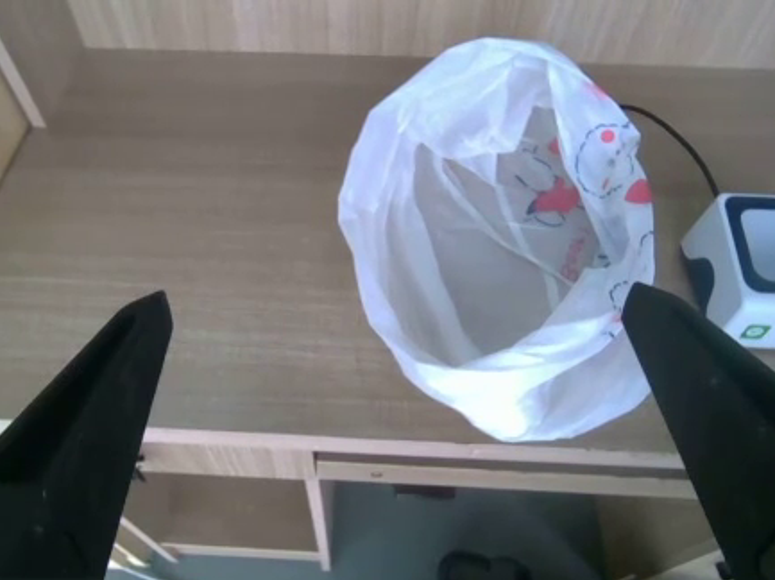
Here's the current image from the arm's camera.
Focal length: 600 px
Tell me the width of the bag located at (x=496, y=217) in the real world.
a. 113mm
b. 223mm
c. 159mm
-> b
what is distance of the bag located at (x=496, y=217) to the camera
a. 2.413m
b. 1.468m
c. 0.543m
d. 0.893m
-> c
